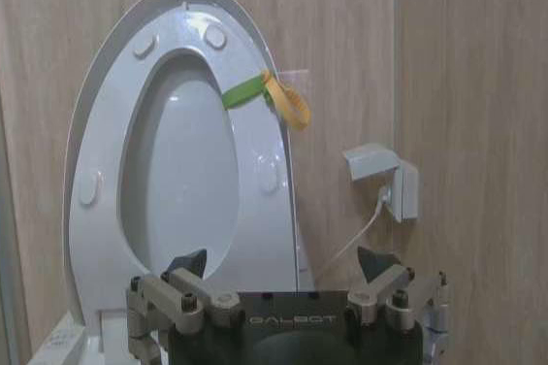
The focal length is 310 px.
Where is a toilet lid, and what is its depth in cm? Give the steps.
Pixel: (173, 176)
Opposite edges: (66, 161), (286, 145)
Size in the image = √((286 − 66)² + (161 − 145)²) = 221 px
Real size ≈ 36.6 cm
Depth = focal length × real size ÷ size in the image = 310 × 36.6 ÷ 221 = 51.3 cm
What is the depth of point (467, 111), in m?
0.57
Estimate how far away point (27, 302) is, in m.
0.84
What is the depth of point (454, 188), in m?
0.62
